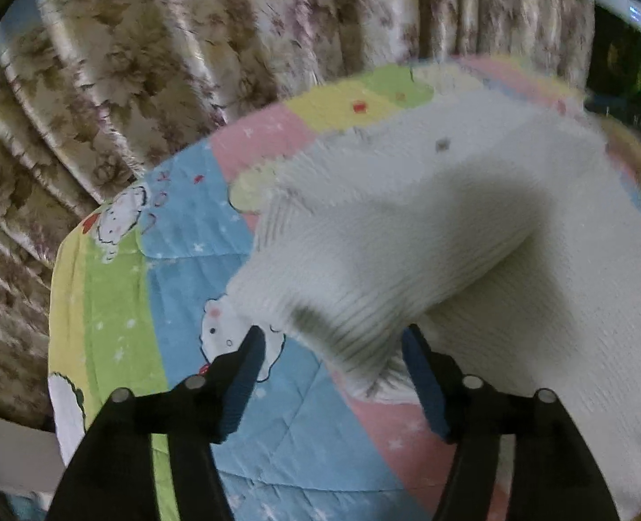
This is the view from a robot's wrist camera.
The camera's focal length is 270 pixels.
How far back from the lens is point 280,222? Give it in millimetres. Roughly is fine. Reply in plain English.
The camera sees point 280,222 at a depth of 209 mm.
depth from camera for point 547,243
Give it in millimetres. Roughly is fine. Reply in plain English.
The distance between the lens and point 547,243 is 163 mm.
checking depth order, point 166,246 or point 554,211 nearer the camera? Reply in plain English.
Between point 554,211 and point 166,246, the nearer to the camera turns out to be point 554,211.
What's the z-distance of point 520,104 from the camera? Give it in millimetres. Roughly is fine. Reply in plain English.
The distance from the camera to point 520,104 is 273 mm.
distance from camera to point 320,454? Give it in millimetres. Roughly is fine. Reply in plain English.
The distance between the camera and point 320,454 comes out to 133 mm.
Estimate how far from the lens point 222,120 is. Give it in millimetres. Roughly is fine. Reply in plain English.
The camera depth at point 222,120 is 502 mm.
